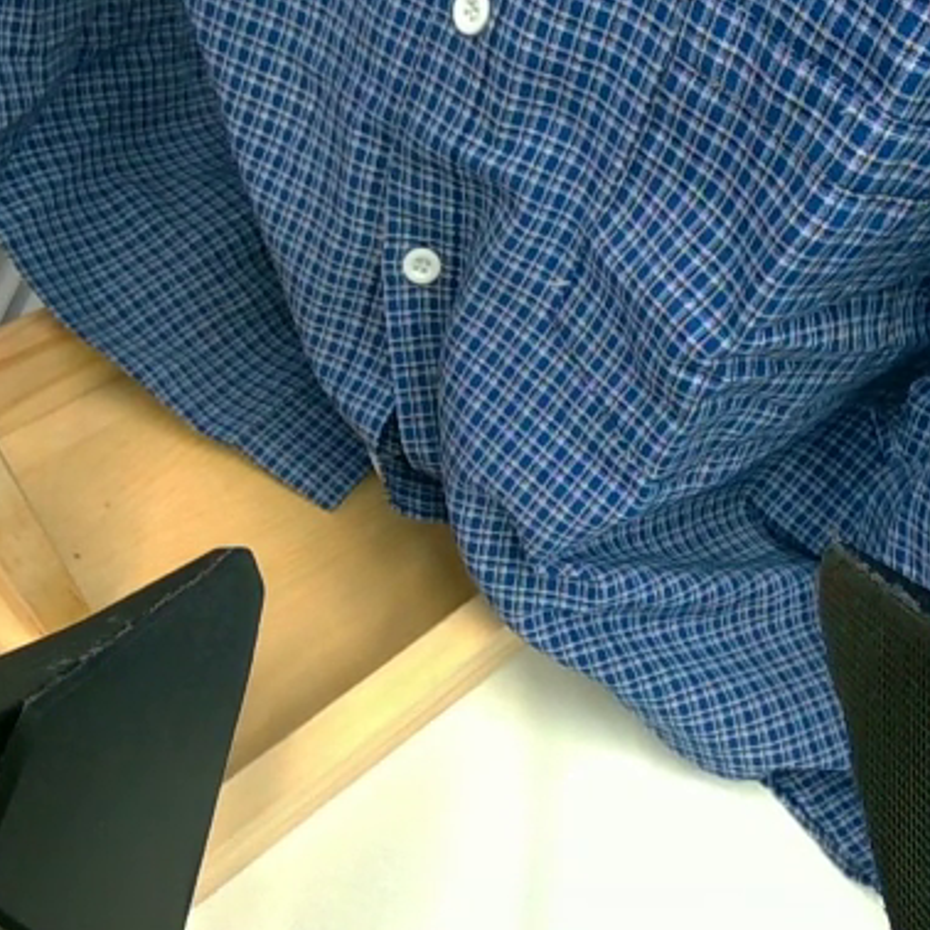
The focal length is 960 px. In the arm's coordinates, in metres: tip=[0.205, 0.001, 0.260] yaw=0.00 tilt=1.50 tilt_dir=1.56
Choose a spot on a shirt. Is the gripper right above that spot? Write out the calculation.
Shirt: at (714, 217)
Where the gripper would land: (447, 897)
Gap right in the picture: about 0.050 m
Gap up in the picture: about 0.118 m
Picture right, in the arm's axes = (cos(yaw), sin(yaw)) = (cos(0.00), sin(0.00)) = (1.000, 0.000)
Picture up, in the arm's axes = (-sin(yaw), cos(yaw)) = (0.000, 1.000)
Move = gap right * picture right + gap up * picture up = 0.050 * (1.000, 0.000) + 0.118 * (0.000, 1.000) = (0.050, 0.118) m
Target = tip + move = (0.205, 0.001) + (0.050, 0.118) = (0.255, 0.119) m
Length of the move = sqrt(0.050^2 + 0.118^2) = 0.128 m
Lined up (within 0.02 m)? 0.128 >= 0.02, so no
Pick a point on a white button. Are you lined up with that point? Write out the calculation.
White button: at (473, 8)
Where the gripper would land: (447, 897)
Gap right in the picture: about -0.014 m (measured parallel to the ground, though from here the point appears right of the landing spot)
Gap up in the picture: about 0.174 m
Picture right, in the arm's axes = (cos(yaw), sin(yaw)) = (cos(0.00), sin(0.00)) = (1.000, 0.000)
Picture up, in the arm's axes = (-sin(yaw), cos(yaw)) = (0.000, 1.000)
Move = gap right * picture right + gap up * picture up = -0.014 * (1.000, 0.000) + 0.174 * (0.000, 1.000) = (-0.014, 0.174) m
Target = tip + move = (0.205, 0.001) + (-0.014, 0.174) = (0.191, 0.175) m
Length of the move = sqrt((-0.014)^2 + 0.174^2) = 0.175 m
Lined up (within 0.02 m)? 0.175 >= 0.02, so no
